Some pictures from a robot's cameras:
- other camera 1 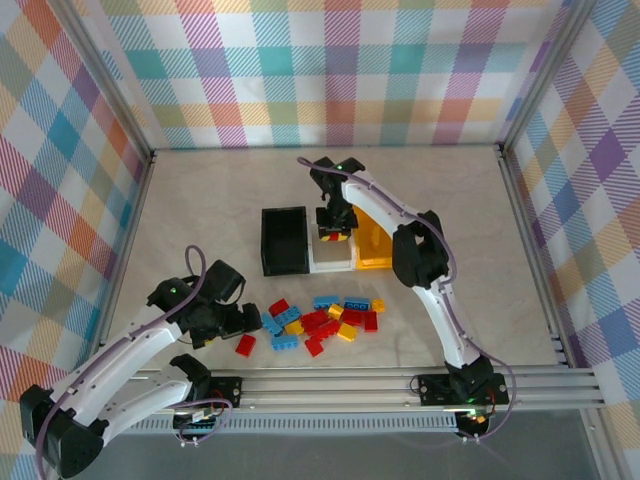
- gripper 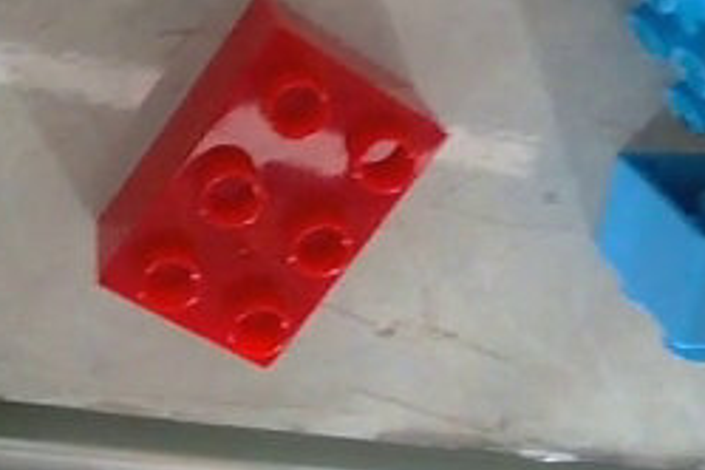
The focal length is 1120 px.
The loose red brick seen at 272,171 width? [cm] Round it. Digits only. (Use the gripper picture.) 4
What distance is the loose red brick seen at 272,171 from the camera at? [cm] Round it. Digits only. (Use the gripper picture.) 16
